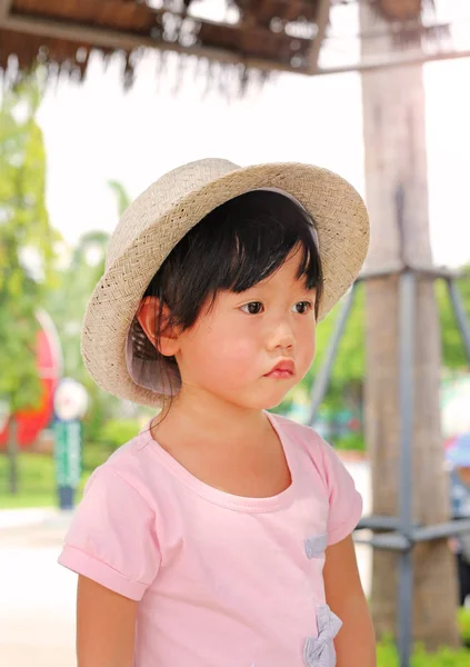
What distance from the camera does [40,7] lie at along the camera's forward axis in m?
2.11

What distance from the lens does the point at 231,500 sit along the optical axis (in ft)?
3.50

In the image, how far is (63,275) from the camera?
52.7 feet

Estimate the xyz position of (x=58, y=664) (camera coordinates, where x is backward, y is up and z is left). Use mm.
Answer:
(-3615, -1287, 688)

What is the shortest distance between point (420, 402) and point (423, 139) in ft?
2.89

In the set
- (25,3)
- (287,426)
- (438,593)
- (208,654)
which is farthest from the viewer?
(438,593)

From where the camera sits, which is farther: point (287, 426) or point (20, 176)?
point (20, 176)

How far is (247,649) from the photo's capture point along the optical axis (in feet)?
3.40

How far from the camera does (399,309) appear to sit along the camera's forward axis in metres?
2.95

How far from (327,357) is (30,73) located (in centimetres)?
119

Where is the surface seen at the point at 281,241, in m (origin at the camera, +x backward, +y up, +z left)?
(-1.08, 0.11, -0.05)

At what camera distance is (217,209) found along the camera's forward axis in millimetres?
1094

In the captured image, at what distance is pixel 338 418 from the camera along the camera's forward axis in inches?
869

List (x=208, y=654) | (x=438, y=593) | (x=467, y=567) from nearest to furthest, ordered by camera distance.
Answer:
1. (x=208, y=654)
2. (x=438, y=593)
3. (x=467, y=567)

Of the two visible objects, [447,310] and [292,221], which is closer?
[292,221]

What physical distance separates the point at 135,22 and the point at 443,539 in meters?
1.83

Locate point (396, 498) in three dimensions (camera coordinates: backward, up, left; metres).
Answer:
(-2.99, -0.53, -0.52)

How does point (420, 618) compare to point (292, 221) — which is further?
point (420, 618)

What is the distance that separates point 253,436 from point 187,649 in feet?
0.87

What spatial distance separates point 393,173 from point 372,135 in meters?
0.16

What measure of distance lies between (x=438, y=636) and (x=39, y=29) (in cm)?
220

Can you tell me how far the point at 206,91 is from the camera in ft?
8.39

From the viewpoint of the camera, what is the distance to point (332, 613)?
1.11 meters
